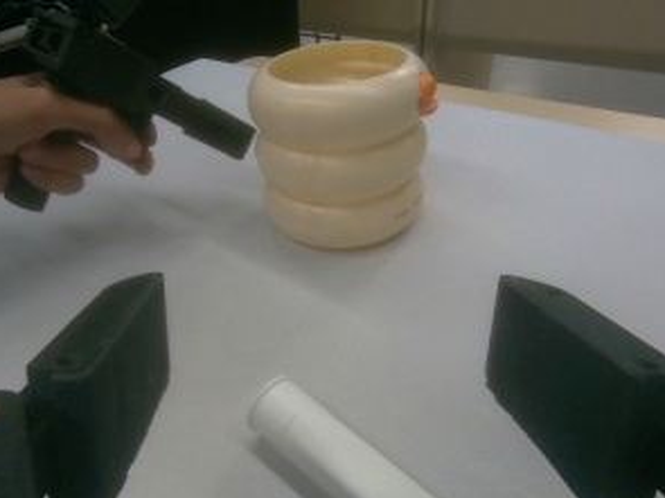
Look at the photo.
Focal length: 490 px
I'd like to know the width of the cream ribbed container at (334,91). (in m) About 0.098 metres, judging by the image.
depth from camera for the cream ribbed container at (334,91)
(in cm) I'd estimate 24.4 centimetres.
